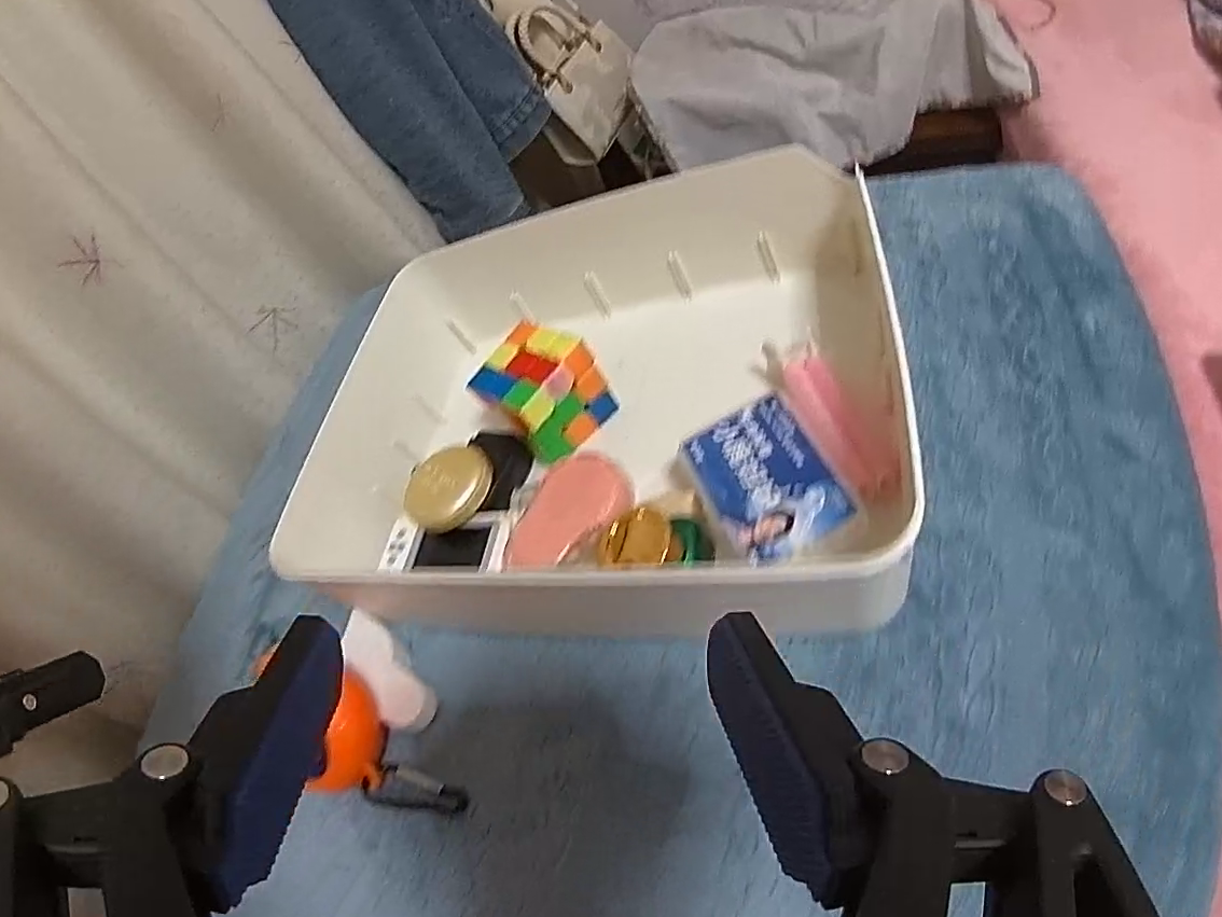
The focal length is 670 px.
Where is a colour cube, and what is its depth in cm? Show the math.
Position in the image: (542, 388)
Edge pixels: (502, 341), (595, 433)
Size in pixels = sqrt((595 - 502)^2 + (433 - 341)^2) = 131 px
True size: about 7.5 cm
Distance from the camera = focal length * true size / size in pixels = 670 * 7.5 / 131 = 38.4 cm
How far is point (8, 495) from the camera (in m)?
0.397
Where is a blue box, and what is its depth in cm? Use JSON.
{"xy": [766, 483], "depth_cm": 26.6}
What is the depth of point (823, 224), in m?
0.336
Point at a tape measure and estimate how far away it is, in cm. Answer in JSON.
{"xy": [351, 741], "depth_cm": 29.4}
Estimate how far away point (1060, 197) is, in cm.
29.0
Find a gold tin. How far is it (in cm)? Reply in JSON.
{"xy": [448, 490], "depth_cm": 36.3}
